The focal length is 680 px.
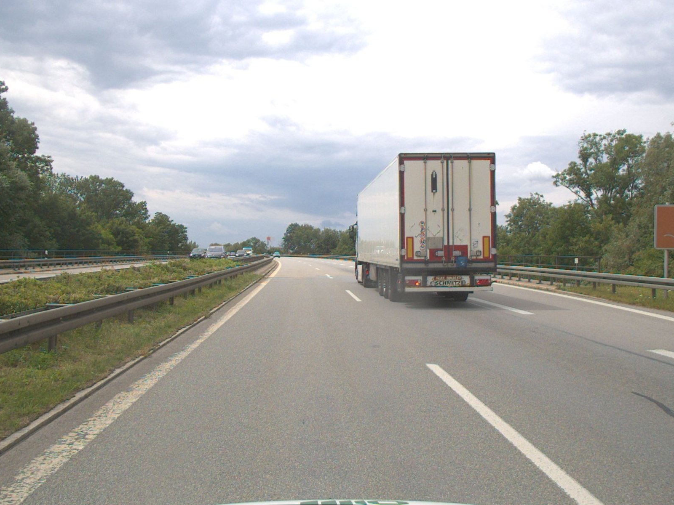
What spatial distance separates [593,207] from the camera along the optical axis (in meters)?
79.2

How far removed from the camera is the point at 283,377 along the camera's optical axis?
8.62 meters

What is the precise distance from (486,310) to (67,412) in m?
13.5

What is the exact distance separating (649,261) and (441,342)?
2060 cm

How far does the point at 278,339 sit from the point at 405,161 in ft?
21.8

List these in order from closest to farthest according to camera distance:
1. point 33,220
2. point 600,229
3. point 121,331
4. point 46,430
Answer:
point 46,430
point 121,331
point 600,229
point 33,220

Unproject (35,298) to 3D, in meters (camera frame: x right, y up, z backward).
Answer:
(-4.06, -0.59, -9.05)

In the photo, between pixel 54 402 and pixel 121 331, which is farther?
pixel 121 331

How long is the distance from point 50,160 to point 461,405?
262 feet

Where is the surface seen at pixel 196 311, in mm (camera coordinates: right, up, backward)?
(-3435, -1388, -16603)

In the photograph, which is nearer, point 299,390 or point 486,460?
point 486,460

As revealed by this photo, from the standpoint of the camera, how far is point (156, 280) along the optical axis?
16292 mm

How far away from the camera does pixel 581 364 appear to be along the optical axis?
9.74 m

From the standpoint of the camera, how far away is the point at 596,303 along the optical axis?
20811 mm

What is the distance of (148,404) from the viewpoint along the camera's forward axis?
7.11 metres

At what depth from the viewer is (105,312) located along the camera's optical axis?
31.7ft

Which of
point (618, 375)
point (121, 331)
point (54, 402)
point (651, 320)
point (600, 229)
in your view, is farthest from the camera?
point (600, 229)

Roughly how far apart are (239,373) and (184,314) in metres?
7.00

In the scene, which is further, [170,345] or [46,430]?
[170,345]

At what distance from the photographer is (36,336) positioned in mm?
7146

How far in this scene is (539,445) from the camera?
18.7ft

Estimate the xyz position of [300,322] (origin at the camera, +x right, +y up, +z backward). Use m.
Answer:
(-0.84, -1.54, -15.60)

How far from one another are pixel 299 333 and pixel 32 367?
6.35 m
